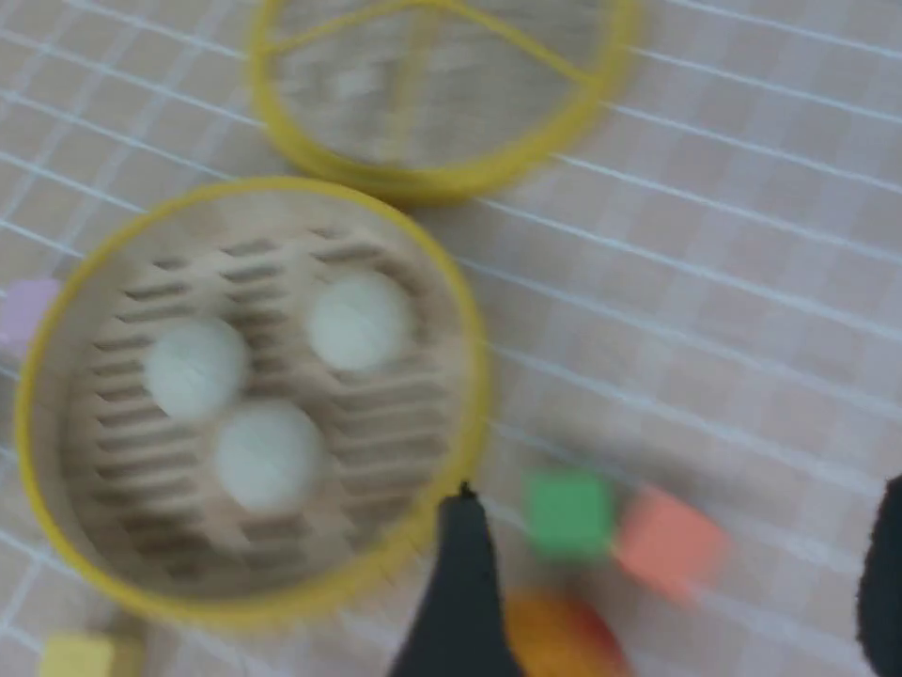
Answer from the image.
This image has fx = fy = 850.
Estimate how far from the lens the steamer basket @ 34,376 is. 40.8 centimeters
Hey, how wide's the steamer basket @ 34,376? 22.2 centimeters
